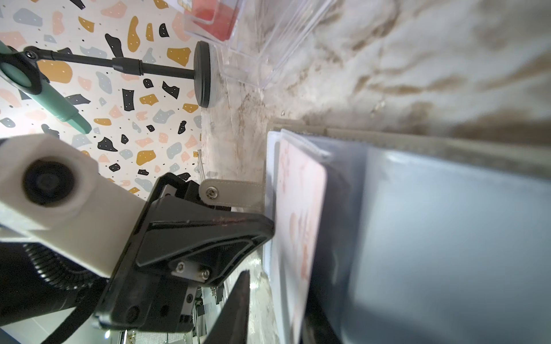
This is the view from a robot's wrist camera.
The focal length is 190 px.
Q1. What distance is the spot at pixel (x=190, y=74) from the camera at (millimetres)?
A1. 376 mm.

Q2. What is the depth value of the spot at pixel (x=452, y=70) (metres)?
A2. 0.046 m.

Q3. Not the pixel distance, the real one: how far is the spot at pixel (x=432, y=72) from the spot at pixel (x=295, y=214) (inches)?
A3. 2.3 in.

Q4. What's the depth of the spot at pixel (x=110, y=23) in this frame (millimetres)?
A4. 403 mm.

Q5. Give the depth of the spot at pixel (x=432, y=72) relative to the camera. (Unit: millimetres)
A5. 49 mm.

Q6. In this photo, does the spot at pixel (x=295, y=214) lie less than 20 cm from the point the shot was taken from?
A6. Yes.

